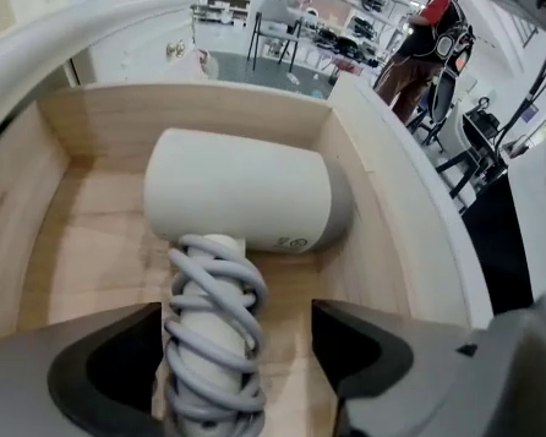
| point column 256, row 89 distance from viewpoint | 4.6 inches |
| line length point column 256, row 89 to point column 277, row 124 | 1.3 inches |
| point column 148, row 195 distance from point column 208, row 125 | 3.3 inches |
